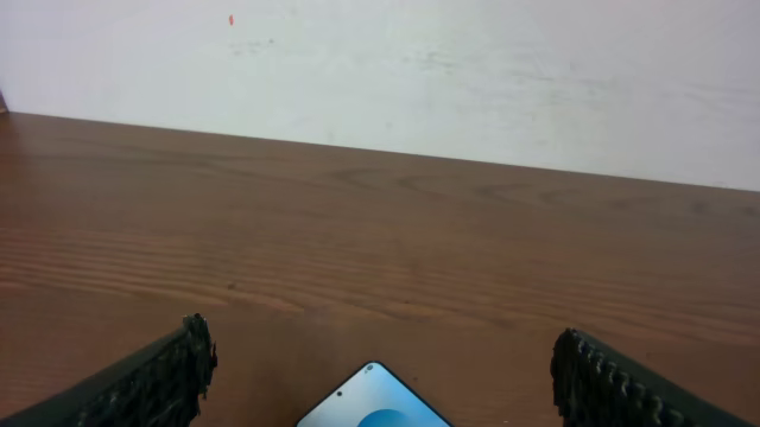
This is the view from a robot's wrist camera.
Query: How far to the left or right of where the gripper is pointing is the phone, in cm?
Result: 0.5 to the left
Query: Report the phone's offset above or below the gripper's aim line in the gripper's own frame. Answer in cm.
Result: 14.4 down
Query: Give the along-axis distance from the fingertip plane to the phone. Answer in cm. Digits only.
Result: 9.7
